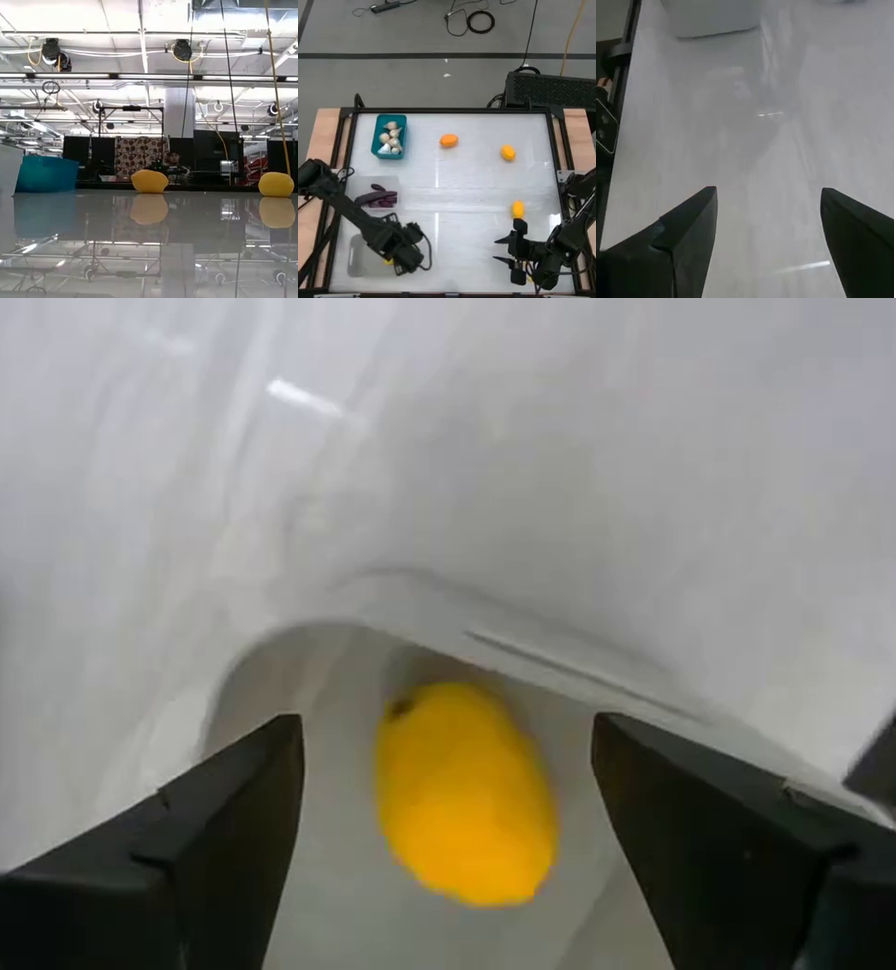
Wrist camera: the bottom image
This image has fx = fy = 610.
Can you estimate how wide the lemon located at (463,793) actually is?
48 millimeters.

